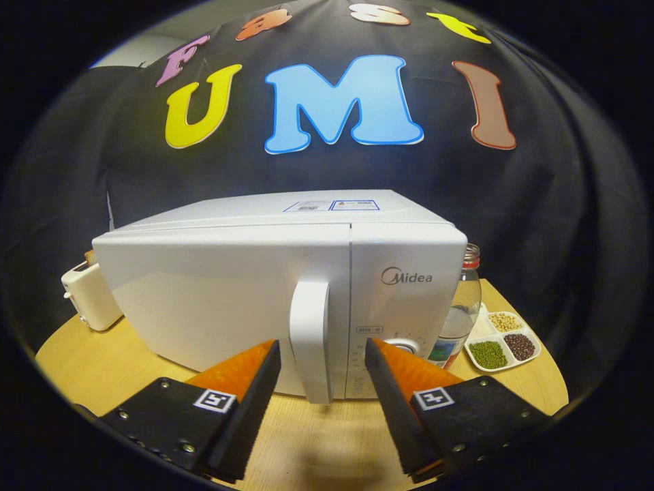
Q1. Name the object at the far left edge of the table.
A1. a white toaster

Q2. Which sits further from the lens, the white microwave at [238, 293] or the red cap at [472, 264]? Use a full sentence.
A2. From the camera's viewpoint, the farther of the red cap at [472, 264] and the white microwave at [238, 293] is the red cap.

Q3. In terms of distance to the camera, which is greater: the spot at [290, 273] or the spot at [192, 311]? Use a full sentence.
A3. Depth comparison of the spot at [290, 273] and the spot at [192, 311]: the farther is the spot at [192, 311].

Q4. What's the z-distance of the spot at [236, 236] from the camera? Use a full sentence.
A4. From the lens, the spot at [236, 236] is about 126 mm away.

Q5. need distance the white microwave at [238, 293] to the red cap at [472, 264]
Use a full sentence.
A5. A straight line from the white microwave at [238, 293] to the red cap at [472, 264] would be 187 mm long.

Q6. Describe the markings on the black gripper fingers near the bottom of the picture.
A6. Each finger has a square black-and-white fiducial marker on it.

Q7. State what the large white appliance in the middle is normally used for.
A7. heating food

